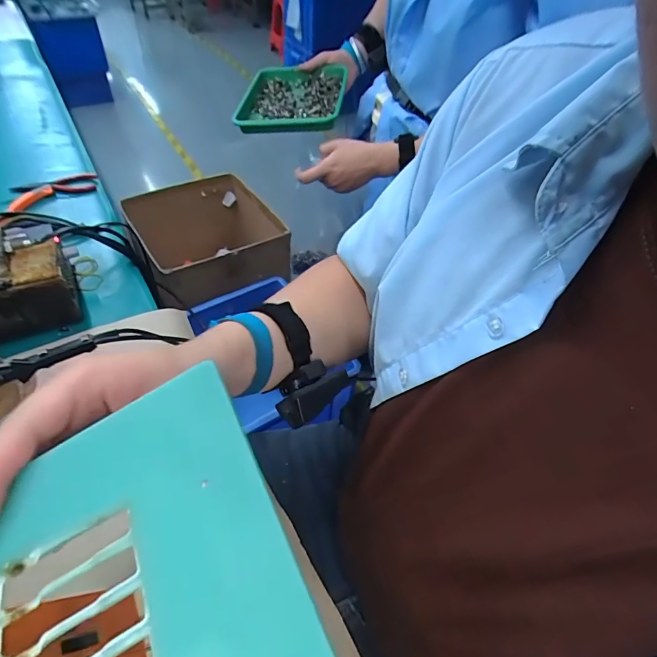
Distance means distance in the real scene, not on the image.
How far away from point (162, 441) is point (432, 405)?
166mm

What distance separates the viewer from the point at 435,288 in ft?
0.91

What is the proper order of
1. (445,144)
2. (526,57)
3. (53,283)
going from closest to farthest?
1. (526,57)
2. (445,144)
3. (53,283)

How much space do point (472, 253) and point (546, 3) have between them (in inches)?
13.59

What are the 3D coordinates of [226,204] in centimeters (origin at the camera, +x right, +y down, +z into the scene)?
(-37.6, -45.7, 157.1)

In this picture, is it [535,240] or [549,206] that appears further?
[535,240]

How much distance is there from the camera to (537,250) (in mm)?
218

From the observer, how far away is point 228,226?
64.90 inches

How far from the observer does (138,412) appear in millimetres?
208

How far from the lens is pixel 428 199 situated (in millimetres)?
301

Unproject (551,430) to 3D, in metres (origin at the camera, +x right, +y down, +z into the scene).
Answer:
(0.108, 0.049, 0.206)

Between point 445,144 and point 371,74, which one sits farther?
point 371,74

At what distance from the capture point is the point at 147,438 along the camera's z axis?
0.20 metres

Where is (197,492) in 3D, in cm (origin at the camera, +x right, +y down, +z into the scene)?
(-5.4, 6.8, 17.7)

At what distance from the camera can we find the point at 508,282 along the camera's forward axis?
9.09 inches

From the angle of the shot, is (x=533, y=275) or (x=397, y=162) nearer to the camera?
(x=533, y=275)

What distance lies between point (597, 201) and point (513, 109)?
0.10 meters

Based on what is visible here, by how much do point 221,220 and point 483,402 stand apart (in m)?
1.53

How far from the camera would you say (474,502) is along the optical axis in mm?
250

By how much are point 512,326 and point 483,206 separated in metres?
0.07

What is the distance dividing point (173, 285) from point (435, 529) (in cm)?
107.0

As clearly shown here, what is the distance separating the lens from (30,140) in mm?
835

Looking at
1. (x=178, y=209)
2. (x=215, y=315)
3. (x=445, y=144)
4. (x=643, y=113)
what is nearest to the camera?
(x=643, y=113)
